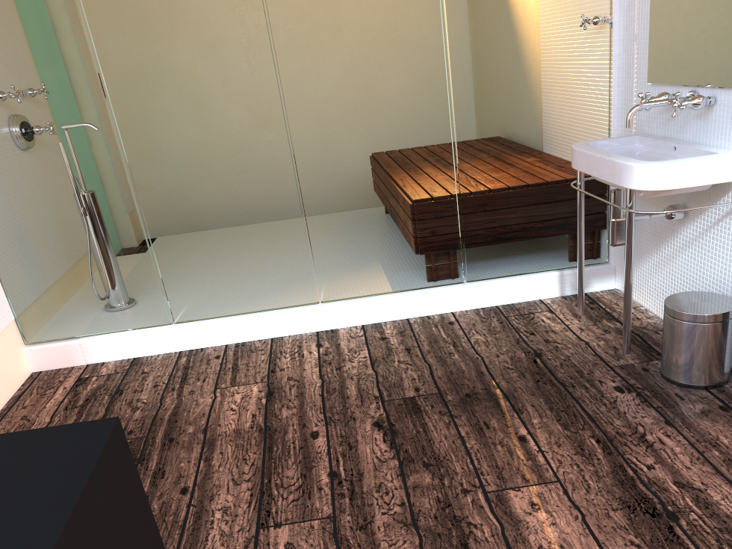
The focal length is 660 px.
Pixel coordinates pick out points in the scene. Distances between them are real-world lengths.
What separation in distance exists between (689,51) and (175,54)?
1.89 meters

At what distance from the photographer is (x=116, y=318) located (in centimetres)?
298

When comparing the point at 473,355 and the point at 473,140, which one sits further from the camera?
the point at 473,140

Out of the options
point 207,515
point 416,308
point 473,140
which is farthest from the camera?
point 416,308

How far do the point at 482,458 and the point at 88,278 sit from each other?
189 cm

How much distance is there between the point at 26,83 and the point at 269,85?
3.08ft

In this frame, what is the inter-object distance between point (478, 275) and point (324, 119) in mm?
1002

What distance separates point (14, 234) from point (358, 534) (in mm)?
2002

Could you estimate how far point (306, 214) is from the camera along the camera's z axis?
9.51 ft

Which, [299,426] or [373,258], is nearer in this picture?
[299,426]

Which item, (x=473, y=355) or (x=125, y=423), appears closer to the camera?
(x=125, y=423)

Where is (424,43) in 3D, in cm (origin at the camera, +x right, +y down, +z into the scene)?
(24, -93, 273)

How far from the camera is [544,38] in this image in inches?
109

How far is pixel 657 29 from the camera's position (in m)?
2.46

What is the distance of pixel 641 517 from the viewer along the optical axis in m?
1.68

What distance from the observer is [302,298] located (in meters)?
3.04

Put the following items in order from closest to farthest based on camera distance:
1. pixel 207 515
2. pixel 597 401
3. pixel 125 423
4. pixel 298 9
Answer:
pixel 207 515 → pixel 597 401 → pixel 125 423 → pixel 298 9

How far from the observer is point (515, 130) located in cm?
287

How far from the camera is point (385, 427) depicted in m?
2.22

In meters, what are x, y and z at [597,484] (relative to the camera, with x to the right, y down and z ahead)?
(0.64, 0.58, 1.82)

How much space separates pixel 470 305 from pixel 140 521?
93.7 inches

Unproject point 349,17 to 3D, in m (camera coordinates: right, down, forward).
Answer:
(-0.06, -1.02, 2.67)

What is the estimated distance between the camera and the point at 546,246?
3.07 meters
